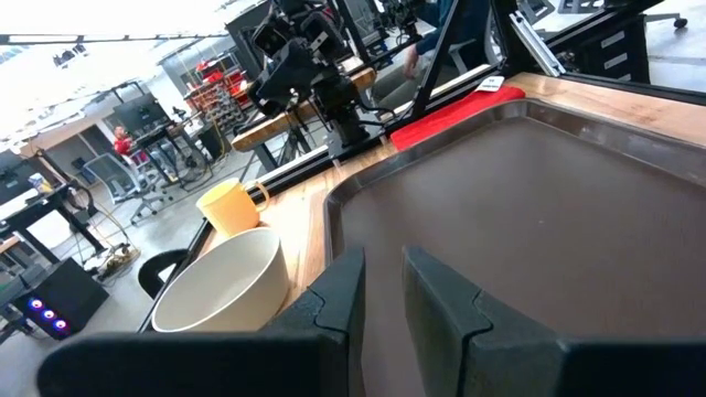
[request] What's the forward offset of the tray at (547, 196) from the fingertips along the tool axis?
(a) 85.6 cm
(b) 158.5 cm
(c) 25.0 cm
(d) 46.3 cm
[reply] (c)
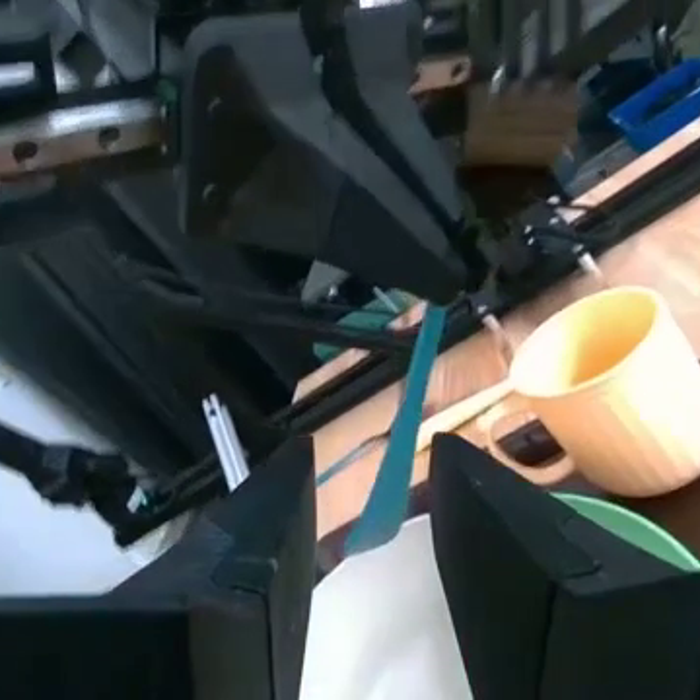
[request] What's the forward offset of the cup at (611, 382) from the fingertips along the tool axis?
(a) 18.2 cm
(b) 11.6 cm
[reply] (a)
